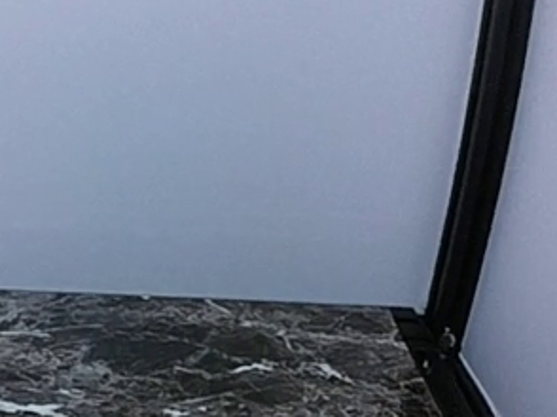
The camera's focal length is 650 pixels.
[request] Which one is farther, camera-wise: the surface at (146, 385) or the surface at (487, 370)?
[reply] Farther: the surface at (487, 370)
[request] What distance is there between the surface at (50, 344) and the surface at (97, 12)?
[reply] Roughly 0.234 meters.
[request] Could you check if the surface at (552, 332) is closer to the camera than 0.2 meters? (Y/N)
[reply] N
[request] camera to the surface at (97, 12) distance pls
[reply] Maybe 0.442 meters.
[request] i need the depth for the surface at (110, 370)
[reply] 0.379 meters, roughly.
